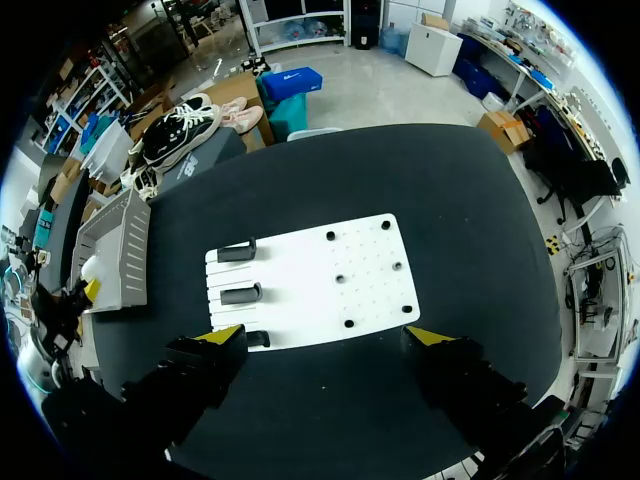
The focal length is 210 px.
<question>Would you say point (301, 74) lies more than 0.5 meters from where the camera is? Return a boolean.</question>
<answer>true</answer>
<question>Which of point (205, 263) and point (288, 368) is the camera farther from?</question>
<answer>point (205, 263)</answer>
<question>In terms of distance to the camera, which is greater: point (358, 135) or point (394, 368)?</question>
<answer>point (358, 135)</answer>
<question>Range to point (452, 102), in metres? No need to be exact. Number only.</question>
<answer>1.40</answer>
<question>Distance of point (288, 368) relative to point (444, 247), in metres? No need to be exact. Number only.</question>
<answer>0.29</answer>
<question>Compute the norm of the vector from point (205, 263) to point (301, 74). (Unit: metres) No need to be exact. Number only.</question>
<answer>1.26</answer>
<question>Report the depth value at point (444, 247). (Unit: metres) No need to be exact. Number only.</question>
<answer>0.29</answer>
